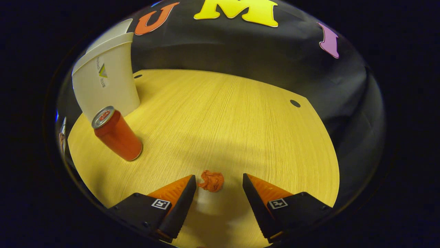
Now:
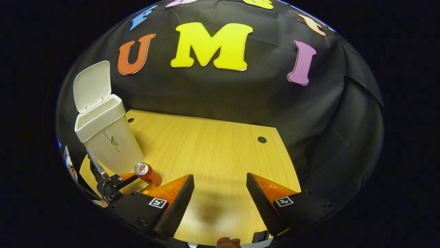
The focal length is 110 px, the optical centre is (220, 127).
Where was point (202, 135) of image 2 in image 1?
[222, 87]
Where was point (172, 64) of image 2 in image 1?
[195, 17]
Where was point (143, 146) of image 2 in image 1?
[143, 94]
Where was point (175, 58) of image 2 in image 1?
[199, 12]
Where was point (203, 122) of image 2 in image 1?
[224, 77]
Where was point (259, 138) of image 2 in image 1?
[291, 101]
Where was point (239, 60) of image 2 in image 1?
[269, 18]
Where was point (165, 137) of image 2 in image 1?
[173, 86]
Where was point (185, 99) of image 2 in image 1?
[206, 49]
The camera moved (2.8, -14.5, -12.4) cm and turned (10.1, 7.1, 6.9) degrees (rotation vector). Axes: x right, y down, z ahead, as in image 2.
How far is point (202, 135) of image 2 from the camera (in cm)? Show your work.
In image 1: (222, 87)
Lens distortion: too large to triangulate
Estimated depth ≈ 53.4 cm
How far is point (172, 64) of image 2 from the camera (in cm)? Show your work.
In image 1: (195, 17)
Lens distortion: too large to triangulate
Estimated depth ≈ 41.1 cm
